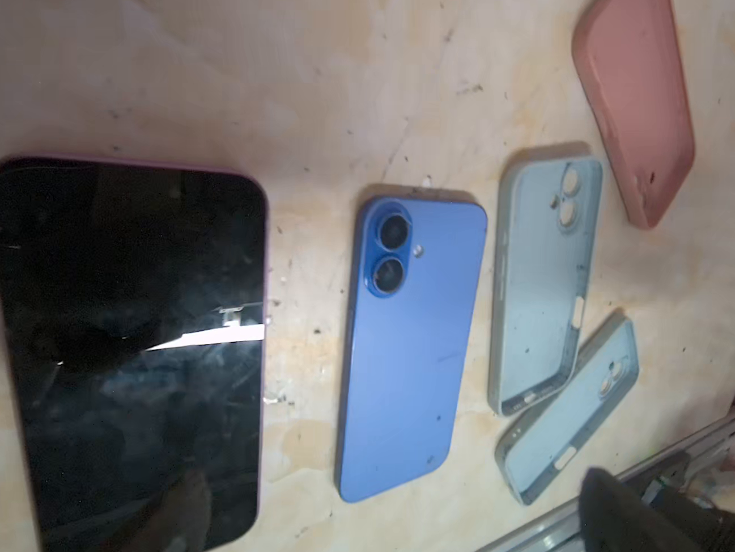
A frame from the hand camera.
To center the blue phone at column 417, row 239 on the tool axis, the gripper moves 13mm right and 24mm up.
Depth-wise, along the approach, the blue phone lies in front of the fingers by 99mm.
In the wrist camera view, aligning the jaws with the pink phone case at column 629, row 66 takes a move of 141mm right and 89mm up.
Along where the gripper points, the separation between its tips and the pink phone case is 189mm.
